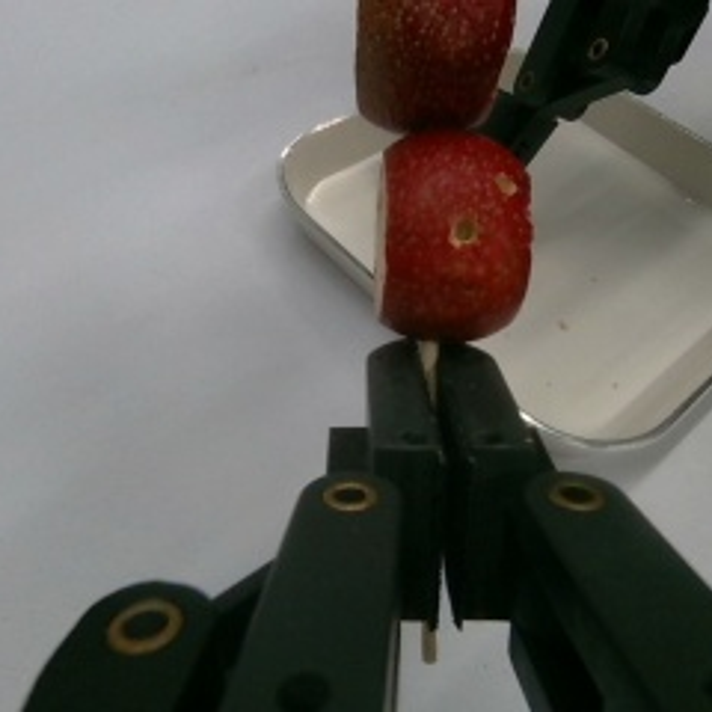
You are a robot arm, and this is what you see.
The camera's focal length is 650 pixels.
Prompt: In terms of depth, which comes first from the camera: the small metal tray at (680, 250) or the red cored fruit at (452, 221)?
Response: the red cored fruit

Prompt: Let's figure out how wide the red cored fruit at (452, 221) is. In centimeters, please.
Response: about 2.2 cm

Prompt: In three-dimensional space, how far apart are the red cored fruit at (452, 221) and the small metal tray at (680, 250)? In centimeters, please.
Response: about 17.8 cm

